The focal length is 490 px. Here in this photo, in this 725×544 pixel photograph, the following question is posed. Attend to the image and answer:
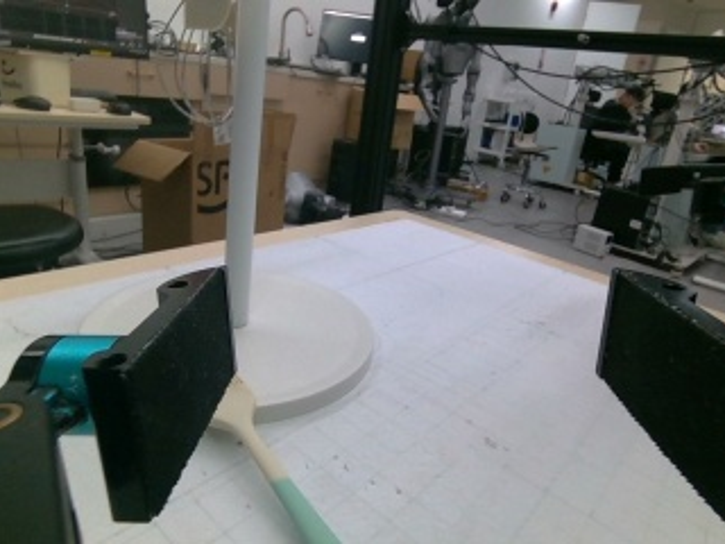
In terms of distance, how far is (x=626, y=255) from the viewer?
3.007 m

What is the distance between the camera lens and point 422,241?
26.16 inches

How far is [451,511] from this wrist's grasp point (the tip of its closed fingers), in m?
0.174

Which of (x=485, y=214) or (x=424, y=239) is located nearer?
(x=424, y=239)

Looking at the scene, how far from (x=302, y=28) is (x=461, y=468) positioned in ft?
12.041

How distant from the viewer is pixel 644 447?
1.011 ft

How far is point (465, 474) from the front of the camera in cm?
26.7

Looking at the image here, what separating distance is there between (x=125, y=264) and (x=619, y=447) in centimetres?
44.8

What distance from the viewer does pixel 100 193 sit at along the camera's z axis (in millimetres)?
2483

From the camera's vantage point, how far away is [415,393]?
13.13 inches

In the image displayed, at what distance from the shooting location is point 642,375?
8.8 centimetres

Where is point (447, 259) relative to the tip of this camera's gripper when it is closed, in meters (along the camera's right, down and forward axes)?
(0.093, -0.023, 0.490)

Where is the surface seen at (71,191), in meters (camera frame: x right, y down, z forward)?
(-1.075, -0.297, 1.823)

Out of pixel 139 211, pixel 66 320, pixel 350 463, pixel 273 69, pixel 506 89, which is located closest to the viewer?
pixel 350 463

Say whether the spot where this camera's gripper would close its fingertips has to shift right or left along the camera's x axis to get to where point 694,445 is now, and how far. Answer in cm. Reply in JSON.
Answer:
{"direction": "right", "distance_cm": 4.0}

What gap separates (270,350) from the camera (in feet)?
1.121

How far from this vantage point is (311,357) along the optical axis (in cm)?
34.0

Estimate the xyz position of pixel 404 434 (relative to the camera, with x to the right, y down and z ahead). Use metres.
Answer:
(0.025, 0.097, 0.293)

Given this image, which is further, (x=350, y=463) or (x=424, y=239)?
(x=424, y=239)

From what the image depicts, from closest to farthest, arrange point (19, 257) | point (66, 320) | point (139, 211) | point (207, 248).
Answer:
point (66, 320) → point (207, 248) → point (19, 257) → point (139, 211)

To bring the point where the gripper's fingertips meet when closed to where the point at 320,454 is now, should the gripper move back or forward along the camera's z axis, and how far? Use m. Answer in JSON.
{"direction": "forward", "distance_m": 0.156}

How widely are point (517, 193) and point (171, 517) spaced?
412.6 cm

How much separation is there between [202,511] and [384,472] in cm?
9.2

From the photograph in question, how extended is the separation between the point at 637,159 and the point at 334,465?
3716mm

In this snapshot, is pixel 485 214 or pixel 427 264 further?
pixel 485 214

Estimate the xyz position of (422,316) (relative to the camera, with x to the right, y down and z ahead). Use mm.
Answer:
(55, 40, 448)

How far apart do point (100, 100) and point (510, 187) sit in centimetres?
333.6
